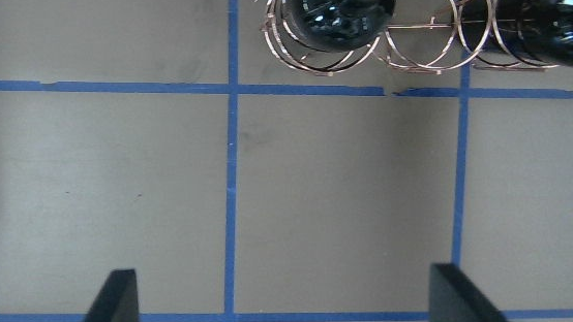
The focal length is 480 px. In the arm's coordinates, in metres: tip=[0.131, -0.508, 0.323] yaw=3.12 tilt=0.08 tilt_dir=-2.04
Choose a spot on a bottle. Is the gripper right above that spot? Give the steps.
Bottle: pixel (339, 2)
Going straight down, the gripper lands at: (246, 153)
Gap right in the picture ~ 0.052 m
Gap up in the picture ~ 0.116 m
Picture right, in the arm's axes = (cos(yaw), sin(yaw)) = (cos(3.12), sin(3.12)) = (-1.000, 0.022)
Picture up, in the arm's axes = (-sin(yaw), cos(yaw)) = (-0.022, -1.000)
Move = gap right * picture right + gap up * picture up = 0.052 * (-1.000, 0.022) + 0.116 * (-0.022, -1.000) = (-0.055, -0.115) m
Target = tip + move = (0.131, -0.508) + (-0.055, -0.115) = (0.076, -0.623) m
Distance to move = sqrt((-0.055)**2 + (-0.115)**2) = 0.127 m
Lined up (within 0.02 m)? 0.127 >= 0.02, so no
